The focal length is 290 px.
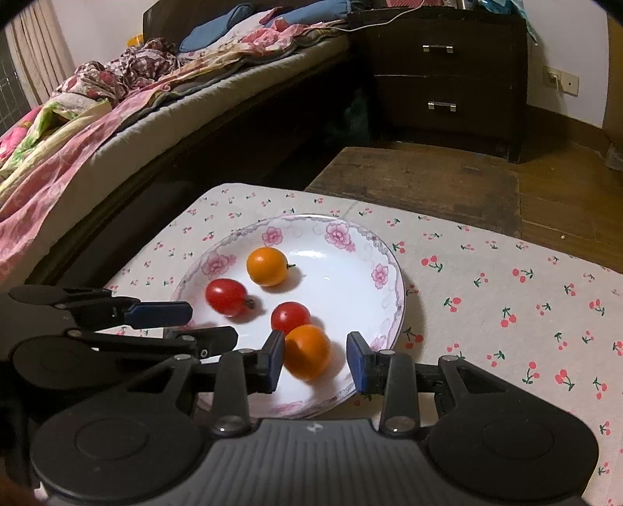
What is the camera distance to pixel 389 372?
84 millimetres

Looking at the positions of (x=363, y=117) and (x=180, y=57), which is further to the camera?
(x=180, y=57)

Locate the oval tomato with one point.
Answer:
(227, 296)

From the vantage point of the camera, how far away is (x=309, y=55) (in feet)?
1.938

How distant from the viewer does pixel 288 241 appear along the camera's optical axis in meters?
0.269

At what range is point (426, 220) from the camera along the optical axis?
26.5cm

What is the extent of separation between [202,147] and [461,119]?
2.564ft

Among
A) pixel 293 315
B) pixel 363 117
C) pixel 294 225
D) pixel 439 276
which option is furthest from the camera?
pixel 363 117

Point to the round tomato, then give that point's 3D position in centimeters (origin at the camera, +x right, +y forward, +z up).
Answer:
(290, 316), at (-1.6, 19.5, -3.1)

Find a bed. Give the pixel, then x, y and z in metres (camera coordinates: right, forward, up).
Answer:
(97, 116), at (-0.356, 0.324, 0.253)

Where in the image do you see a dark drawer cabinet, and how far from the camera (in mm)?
(444, 74), 663 mm

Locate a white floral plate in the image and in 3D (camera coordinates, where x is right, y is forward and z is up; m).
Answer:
[385, 272], at (0.051, 0.206, -0.001)

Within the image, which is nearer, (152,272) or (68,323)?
(68,323)

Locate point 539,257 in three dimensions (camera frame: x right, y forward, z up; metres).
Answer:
(0.199, 0.200, 0.012)

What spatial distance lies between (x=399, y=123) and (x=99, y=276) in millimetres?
958

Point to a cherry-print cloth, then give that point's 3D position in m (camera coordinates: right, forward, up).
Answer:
(506,295), at (0.151, 0.192, -0.020)

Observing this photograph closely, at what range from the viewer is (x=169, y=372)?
79 millimetres

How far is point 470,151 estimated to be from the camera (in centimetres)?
81.9

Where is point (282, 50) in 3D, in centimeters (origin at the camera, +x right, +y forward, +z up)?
(-7.6, 53.4, 51.6)

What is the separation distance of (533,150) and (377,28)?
699 millimetres

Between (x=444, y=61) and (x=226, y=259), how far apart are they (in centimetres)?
85.3

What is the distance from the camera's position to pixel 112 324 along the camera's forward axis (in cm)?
15.7

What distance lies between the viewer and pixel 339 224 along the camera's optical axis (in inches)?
9.73
